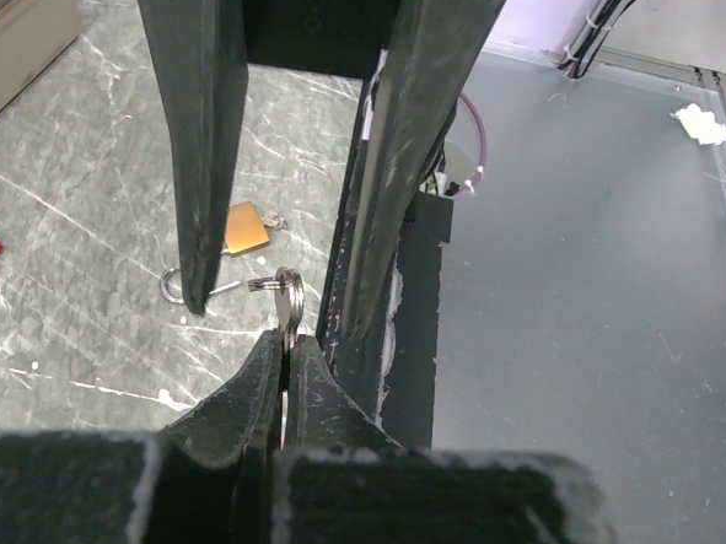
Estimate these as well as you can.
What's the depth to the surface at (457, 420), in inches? Roughly 20.7 inches.
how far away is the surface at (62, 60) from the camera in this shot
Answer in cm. I'd say 66.5 centimeters.
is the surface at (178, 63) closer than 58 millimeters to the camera no
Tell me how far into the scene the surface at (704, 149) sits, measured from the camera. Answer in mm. The surface at (704, 149) sits about 814 millimeters away.
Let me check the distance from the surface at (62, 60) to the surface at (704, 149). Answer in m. 0.906 meters or so.
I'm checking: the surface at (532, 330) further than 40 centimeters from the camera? yes
